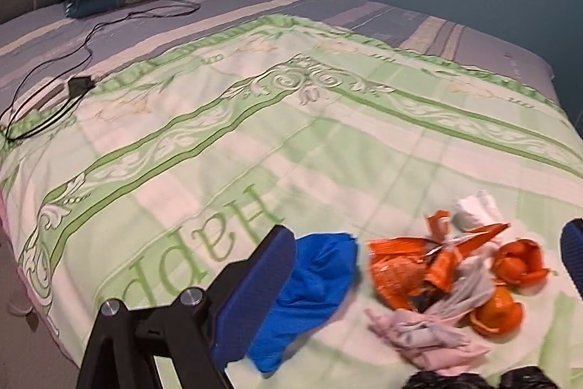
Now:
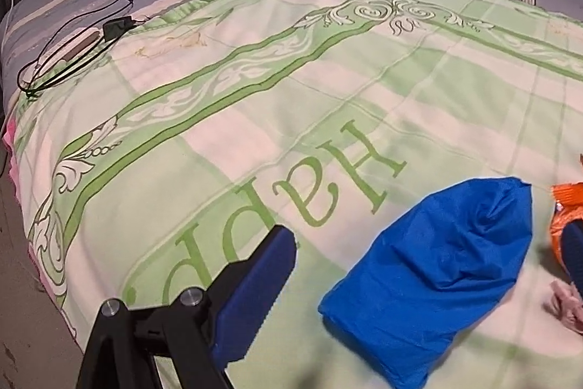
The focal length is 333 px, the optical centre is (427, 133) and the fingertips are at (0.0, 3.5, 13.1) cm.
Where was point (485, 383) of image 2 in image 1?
[317, 373]
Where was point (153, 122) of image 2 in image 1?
[112, 181]
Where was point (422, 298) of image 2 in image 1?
[273, 310]
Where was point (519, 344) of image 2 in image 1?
[343, 351]
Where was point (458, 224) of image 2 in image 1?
[300, 263]
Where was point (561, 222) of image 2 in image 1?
[381, 266]
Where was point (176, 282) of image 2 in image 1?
[129, 293]
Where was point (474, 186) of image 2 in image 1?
[315, 239]
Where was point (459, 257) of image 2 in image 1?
[295, 285]
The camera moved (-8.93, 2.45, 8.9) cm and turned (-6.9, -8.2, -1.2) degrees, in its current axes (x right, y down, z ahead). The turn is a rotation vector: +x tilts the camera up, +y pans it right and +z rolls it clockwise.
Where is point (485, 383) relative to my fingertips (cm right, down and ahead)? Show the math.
Same point in image 1: (317, 373)
Lens distortion: too large to triangulate
Depth by eye: about 14.0 cm
Right of the camera: about 3.1 cm
Down from the camera: about 13.4 cm
From the fingertips = (right, down, depth) - fingertips = (3.1, 13.4, 14.0) - (0.0, 3.5, 13.1) = (3.1, 9.9, 0.9) cm
Between the fingers? no
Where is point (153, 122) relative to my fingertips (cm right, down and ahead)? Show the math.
Same point in image 1: (112, 181)
Lens distortion: too large to triangulate
Depth by eye: about 22.5 cm
Right of the camera: about -24.9 cm
Down from the camera: about -1.0 cm
From the fingertips = (right, down, depth) - fingertips = (-24.9, -1.0, 22.5) - (0.0, 3.5, 13.1) = (-24.9, -4.5, 9.4) cm
Between the fingers? no
